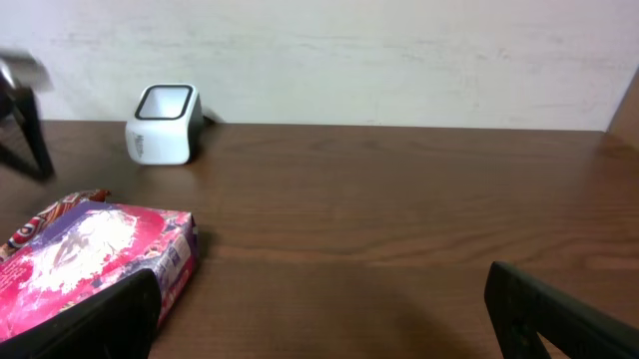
Q: Can you tell how far the spot at [376, 339] is from the camera?
A: About 24.9 cm.
Q: delta depth the spot at [219, 178] vs the spot at [385, 209]?
A: 5.8 cm more distance.
Q: Hey, which is nearer the camera, the spot at [492, 105] or the spot at [533, 248]?
A: The spot at [533, 248], it seems.
